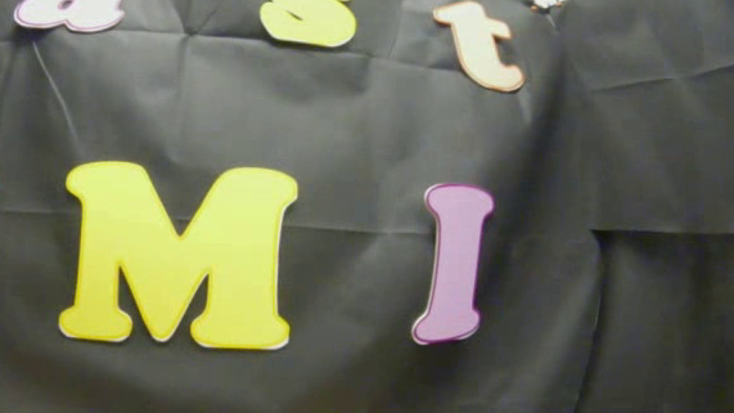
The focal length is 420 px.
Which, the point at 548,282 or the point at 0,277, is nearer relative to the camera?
the point at 0,277

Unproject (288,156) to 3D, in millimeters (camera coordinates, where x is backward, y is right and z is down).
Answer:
(-642, -119, -90)

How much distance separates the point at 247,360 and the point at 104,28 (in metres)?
0.69

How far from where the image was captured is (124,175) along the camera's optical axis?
1.813 ft

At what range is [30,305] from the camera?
454 mm

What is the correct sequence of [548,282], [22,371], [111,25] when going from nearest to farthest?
[22,371] < [111,25] < [548,282]

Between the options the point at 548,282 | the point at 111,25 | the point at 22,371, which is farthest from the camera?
the point at 548,282

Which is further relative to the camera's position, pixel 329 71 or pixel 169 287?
pixel 329 71

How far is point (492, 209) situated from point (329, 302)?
14.53 inches

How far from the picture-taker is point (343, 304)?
2.055ft

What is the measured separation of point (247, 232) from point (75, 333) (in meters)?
0.32

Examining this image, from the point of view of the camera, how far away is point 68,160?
52.2 cm

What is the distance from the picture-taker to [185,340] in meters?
0.54

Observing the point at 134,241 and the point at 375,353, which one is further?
the point at 375,353

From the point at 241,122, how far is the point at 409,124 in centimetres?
29.6

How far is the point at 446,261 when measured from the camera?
2.299 ft

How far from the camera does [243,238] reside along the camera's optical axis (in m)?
0.59

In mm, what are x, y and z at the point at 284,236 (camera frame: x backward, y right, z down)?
(-616, -123, 50)

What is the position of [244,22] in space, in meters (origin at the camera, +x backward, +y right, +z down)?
(-0.661, -0.184, -0.379)

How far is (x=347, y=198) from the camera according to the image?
0.66 metres

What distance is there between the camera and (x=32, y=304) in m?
0.46

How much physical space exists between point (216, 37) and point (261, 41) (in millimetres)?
78

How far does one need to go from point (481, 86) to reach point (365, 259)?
48.8 cm
